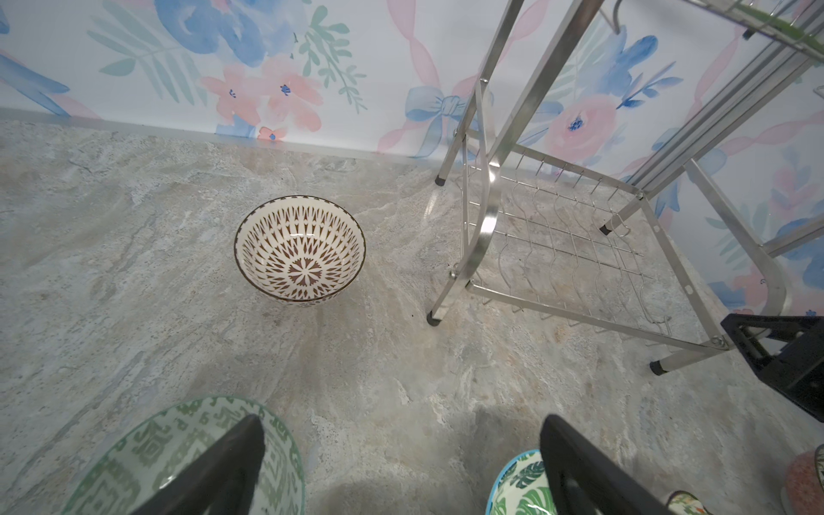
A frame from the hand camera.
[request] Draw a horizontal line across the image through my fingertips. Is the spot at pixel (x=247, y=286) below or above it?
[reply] above
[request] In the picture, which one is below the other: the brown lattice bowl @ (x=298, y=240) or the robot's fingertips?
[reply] the robot's fingertips
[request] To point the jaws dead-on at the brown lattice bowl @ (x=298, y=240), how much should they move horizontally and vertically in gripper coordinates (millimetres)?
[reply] 112 left and 31 down
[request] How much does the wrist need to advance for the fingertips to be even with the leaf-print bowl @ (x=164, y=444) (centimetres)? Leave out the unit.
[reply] 6.0
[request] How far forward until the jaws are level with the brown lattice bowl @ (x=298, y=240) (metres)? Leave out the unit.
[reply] 0.231
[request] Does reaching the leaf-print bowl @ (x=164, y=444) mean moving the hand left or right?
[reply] left
